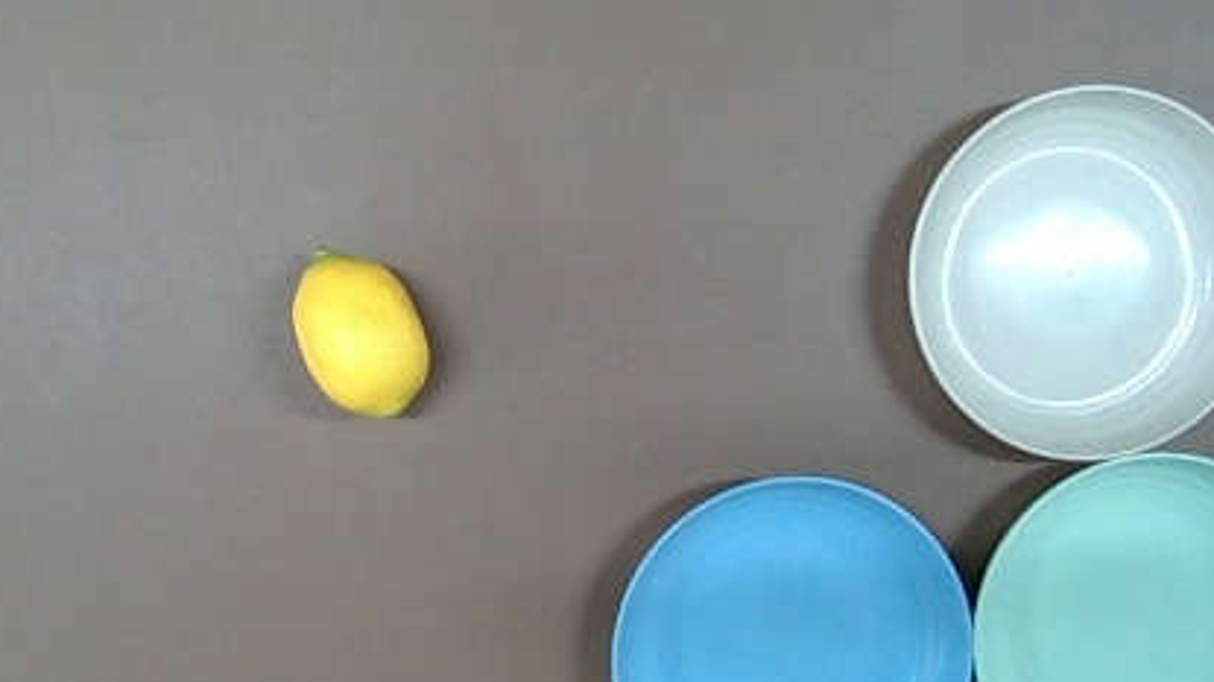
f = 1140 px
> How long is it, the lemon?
~8.7 centimetres.
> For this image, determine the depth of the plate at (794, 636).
~62.8 centimetres.
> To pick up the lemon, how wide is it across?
~6.2 centimetres.
